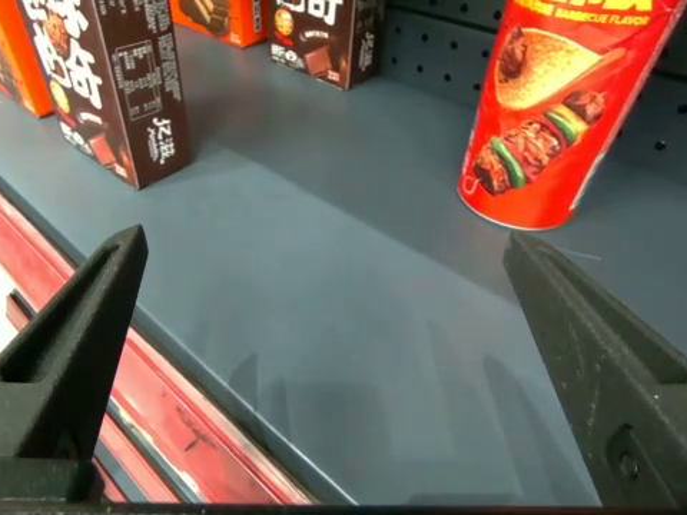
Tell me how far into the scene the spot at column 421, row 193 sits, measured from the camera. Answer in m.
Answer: 0.325 m
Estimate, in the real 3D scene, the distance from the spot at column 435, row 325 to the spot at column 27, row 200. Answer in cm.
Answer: 26.4 cm
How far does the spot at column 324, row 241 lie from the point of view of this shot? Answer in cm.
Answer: 28.6 cm
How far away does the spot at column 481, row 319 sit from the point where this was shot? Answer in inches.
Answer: 9.6 in
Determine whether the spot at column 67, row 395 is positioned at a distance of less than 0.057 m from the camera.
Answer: no
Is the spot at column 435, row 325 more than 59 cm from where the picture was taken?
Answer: no
